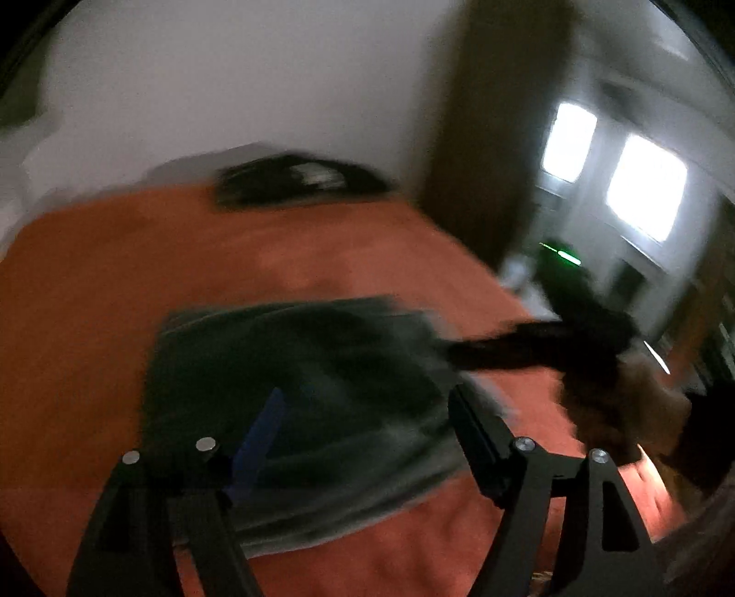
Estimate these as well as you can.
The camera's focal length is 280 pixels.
How far do you reckon pixel (574, 402) is from the orange bedcover near (138, 276)?
(1) 33.0 centimeters
(2) 61.0 centimeters
(3) 113.0 centimeters
2
Is the camera more than 20 centimeters away from the orange bedcover near (138, 276)?
(1) Yes
(2) No
1
Along the viewing direction, how far away is pixel (161, 182)?
(1) 40.0 centimeters
(2) 74.2 centimeters
2
How far are pixel (161, 182) and pixel (278, 194) from each other?
(1) 99.9 centimeters
(2) 54.5 centimeters
(3) 182.8 centimeters
2
Estimate the distance between the camera and pixel (234, 463).
(1) 4.6 centimeters
(2) 2.0 centimeters
(3) 3.0 centimeters
(4) 7.0 centimeters
4
